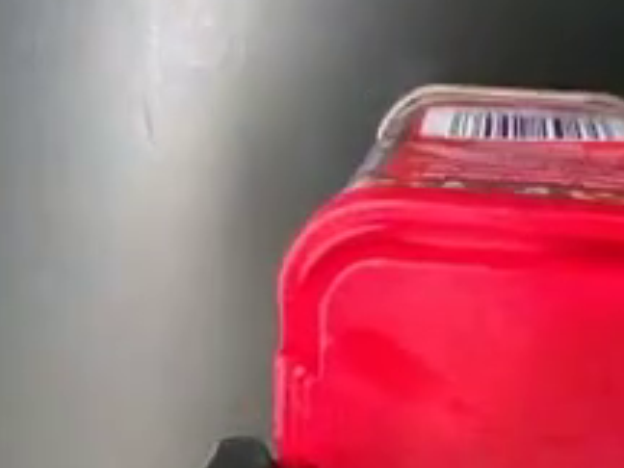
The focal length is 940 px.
Operator: what is distance between the point at (368, 186) and the point at (322, 273)
Answer in cm. Leave out the unit.
Robot: 0.9
Operator: depth of the point at (4, 429)
Answer in cm. Leave out the unit.
Robot: 18.8
Operator: What distance is the point at (368, 186) from the camera at (cm)? Leave out the unit.
Robot: 8.5
Operator: Which sits in front relative to the camera, the point at (304, 463) or the point at (44, 325)?
Robot: point at (304, 463)
Operator: Out of the point at (223, 249) and the point at (322, 273), which is closer in?
Robot: point at (322, 273)
Operator: depth of the point at (82, 348)
Answer in cm. Leave out the unit.
Robot: 18.2
